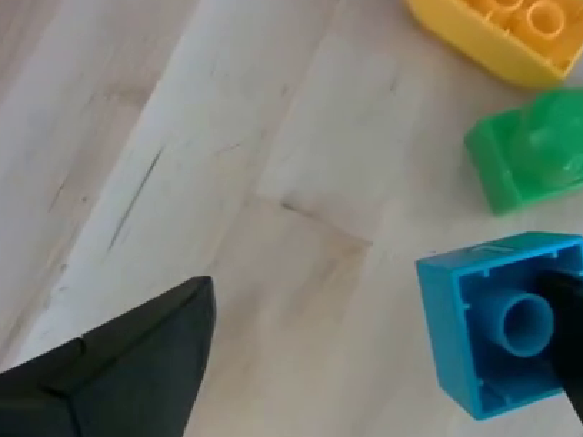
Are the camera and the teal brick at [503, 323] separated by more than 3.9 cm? Yes.
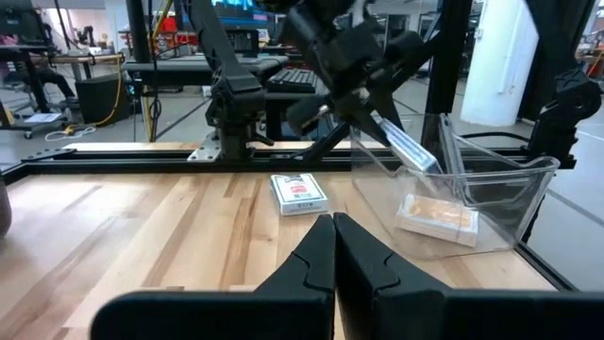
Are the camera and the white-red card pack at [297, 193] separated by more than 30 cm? Yes.
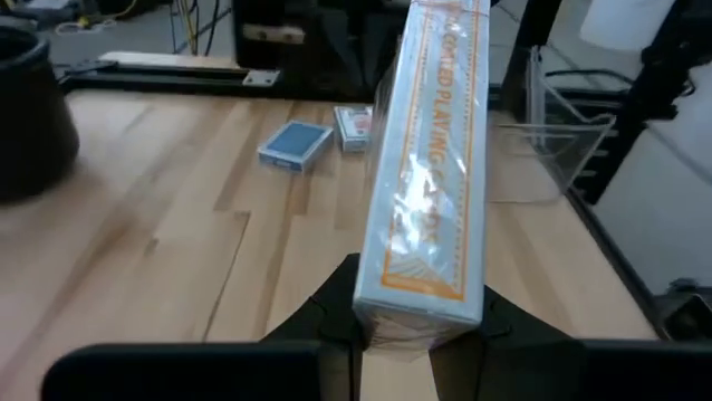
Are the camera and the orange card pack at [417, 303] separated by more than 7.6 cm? No.
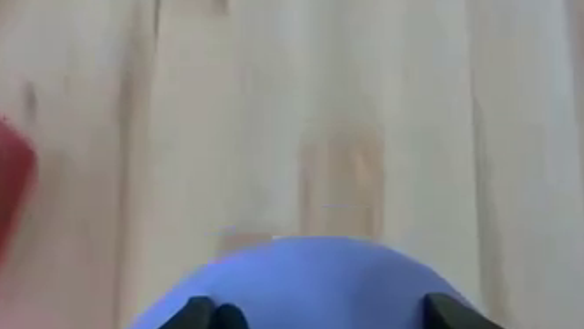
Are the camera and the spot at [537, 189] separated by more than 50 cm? No.
